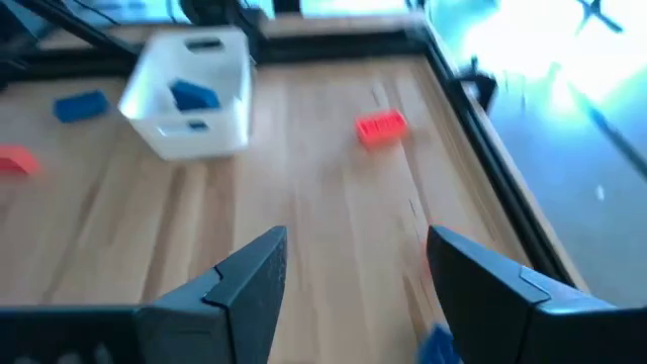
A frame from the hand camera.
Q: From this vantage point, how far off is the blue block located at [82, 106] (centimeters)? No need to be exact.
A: 49 centimeters
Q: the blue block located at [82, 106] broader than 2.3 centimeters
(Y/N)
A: Y
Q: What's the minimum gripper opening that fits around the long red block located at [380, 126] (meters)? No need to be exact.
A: 0.04 meters
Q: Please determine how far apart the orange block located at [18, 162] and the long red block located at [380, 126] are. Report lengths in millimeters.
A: 471 millimeters
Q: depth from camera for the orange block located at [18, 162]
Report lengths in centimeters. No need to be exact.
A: 41 centimeters
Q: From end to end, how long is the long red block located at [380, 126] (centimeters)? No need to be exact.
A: 7 centimeters
